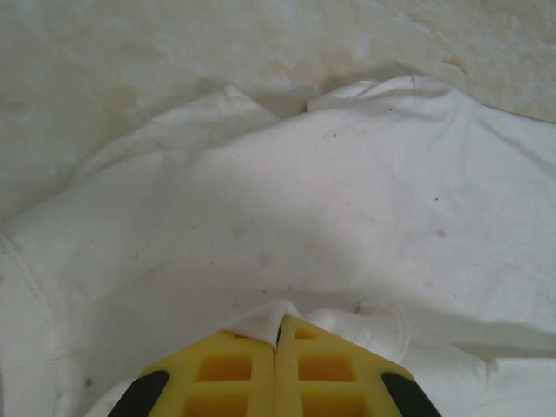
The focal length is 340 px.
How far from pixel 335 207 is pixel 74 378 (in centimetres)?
17.6

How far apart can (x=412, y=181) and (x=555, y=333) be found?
18.4 cm

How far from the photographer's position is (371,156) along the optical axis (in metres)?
0.23

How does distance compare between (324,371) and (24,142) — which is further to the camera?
(24,142)

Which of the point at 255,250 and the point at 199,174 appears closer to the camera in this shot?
the point at 199,174

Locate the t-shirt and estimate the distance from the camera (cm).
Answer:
(348,191), 23.0 cm

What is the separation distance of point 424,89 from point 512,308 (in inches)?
7.40

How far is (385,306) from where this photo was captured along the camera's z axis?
9.14 inches

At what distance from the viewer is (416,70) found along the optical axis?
27.8cm

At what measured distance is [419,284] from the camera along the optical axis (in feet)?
0.80

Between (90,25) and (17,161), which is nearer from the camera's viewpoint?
(17,161)

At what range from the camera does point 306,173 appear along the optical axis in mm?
208

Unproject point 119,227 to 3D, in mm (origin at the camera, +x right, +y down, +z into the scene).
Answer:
(-78, 8, 174)

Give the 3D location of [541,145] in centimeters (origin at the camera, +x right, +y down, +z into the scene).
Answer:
(25.3, -6.2, 31.8)

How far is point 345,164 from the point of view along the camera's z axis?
0.22 meters

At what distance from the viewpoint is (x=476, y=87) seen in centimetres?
29.9

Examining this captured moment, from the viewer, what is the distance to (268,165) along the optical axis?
0.20m

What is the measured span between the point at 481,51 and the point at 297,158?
235 mm
